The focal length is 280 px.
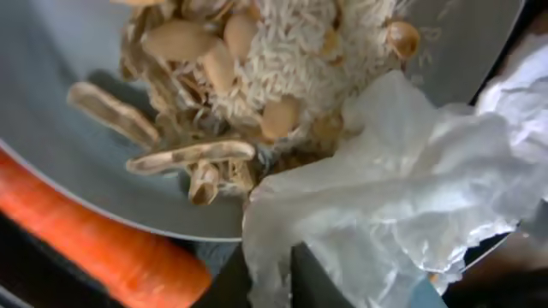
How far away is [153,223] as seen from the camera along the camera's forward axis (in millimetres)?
122

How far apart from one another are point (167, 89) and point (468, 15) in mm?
132

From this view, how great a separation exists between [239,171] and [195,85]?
0.039 metres

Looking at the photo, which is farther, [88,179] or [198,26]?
[88,179]

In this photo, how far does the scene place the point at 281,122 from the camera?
104 millimetres

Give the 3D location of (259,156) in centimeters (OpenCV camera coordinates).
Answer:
(-0.6, 0.0, 11.7)

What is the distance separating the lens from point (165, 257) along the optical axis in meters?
0.137

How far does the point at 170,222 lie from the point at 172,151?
0.038 metres

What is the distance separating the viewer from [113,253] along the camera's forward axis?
4.93 inches

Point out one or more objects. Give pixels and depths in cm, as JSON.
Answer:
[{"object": "orange carrot", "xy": [104, 248], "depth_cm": 12.3}, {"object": "napkin", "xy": [386, 188], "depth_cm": 9.4}]

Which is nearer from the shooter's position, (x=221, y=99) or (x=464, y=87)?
(x=221, y=99)

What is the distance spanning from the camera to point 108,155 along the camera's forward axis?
0.113 meters

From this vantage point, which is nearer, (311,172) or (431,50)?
(311,172)

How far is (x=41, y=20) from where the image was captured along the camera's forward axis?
0.277ft

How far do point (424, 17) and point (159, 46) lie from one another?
0.105 metres

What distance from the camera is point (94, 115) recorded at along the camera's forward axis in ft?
0.330

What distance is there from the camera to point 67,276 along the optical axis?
0.141m

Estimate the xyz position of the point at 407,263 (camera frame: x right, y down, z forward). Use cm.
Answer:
(4.8, 3.8, 9.9)
